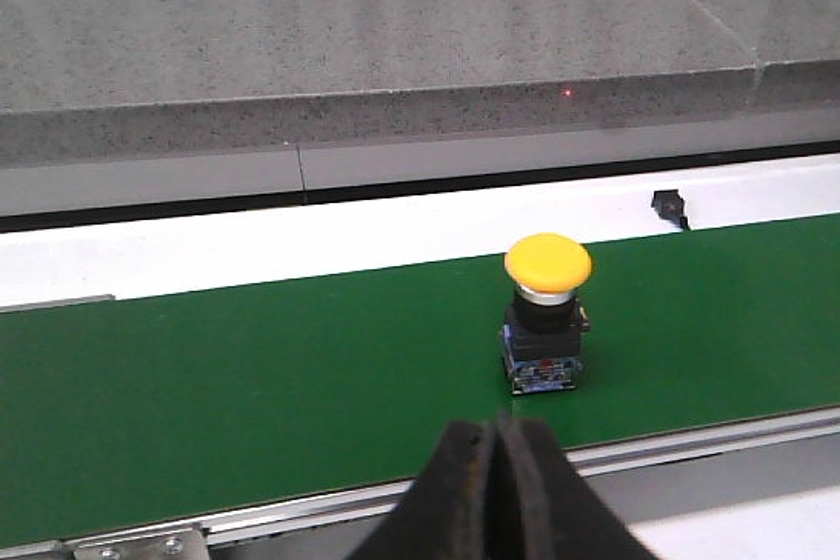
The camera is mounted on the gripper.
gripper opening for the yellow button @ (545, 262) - 0.037 meters.
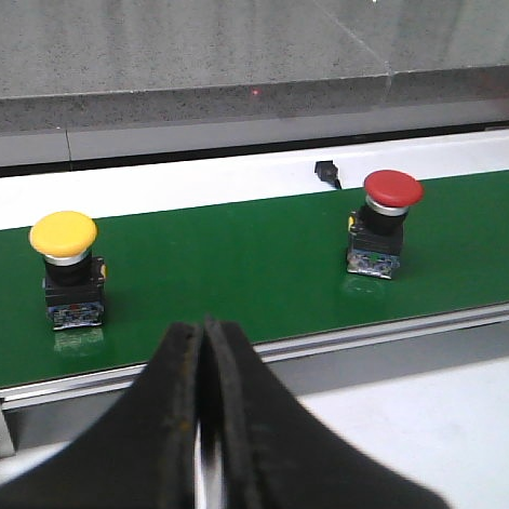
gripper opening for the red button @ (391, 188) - 0.039 meters.
